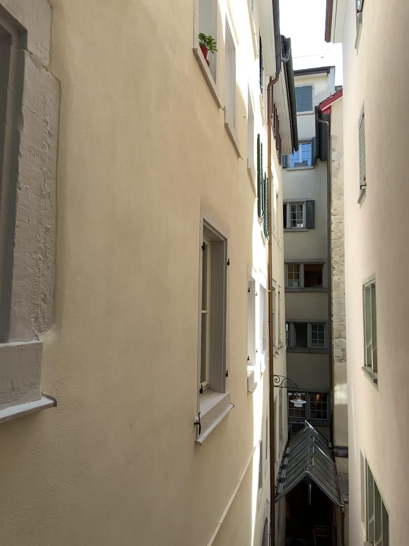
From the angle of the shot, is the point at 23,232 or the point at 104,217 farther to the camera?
the point at 104,217

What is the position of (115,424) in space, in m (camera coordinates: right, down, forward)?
(-0.39, 0.66, 1.97)

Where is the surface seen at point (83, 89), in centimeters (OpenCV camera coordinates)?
(-46, -68, 170)

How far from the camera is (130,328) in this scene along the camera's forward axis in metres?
2.16

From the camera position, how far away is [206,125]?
3689 mm

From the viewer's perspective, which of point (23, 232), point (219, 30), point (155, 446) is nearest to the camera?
point (23, 232)

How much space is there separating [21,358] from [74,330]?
321mm

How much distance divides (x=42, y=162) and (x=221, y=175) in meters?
2.99

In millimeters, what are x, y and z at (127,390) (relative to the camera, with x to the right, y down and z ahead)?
(-361, 553, 2117)

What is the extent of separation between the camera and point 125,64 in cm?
207

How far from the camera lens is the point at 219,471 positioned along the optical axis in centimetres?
418

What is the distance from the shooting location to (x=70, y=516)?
159 centimetres

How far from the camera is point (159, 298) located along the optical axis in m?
2.61

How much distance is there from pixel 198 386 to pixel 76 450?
2308 millimetres

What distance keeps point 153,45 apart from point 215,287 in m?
2.67

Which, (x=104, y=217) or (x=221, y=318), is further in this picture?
(x=221, y=318)

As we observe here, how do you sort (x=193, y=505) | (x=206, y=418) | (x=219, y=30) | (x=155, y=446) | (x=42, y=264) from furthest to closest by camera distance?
(x=219, y=30) → (x=206, y=418) → (x=193, y=505) → (x=155, y=446) → (x=42, y=264)

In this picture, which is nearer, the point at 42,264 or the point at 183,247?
the point at 42,264

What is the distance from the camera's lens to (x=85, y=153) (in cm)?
171

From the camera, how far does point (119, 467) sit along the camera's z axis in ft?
6.57

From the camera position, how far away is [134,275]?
7.29ft

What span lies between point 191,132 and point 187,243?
0.80 meters

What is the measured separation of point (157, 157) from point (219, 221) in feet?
6.11
